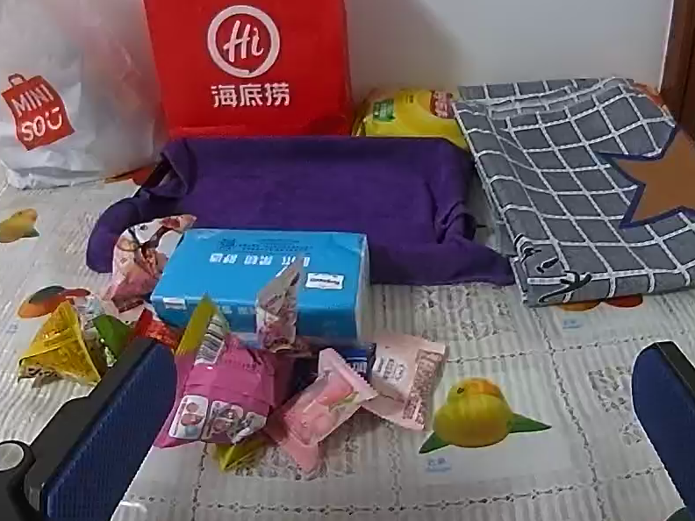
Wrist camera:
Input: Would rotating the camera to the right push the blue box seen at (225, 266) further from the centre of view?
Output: Yes.
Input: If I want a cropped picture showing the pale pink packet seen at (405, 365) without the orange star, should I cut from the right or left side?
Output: Right.
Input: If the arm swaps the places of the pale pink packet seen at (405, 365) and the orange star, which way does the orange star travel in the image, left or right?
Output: Left.
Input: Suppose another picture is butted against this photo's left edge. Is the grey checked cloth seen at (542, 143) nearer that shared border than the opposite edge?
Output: No.
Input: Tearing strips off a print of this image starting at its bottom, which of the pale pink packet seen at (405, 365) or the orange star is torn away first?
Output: The pale pink packet.
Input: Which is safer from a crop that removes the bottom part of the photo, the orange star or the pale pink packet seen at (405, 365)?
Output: The orange star.
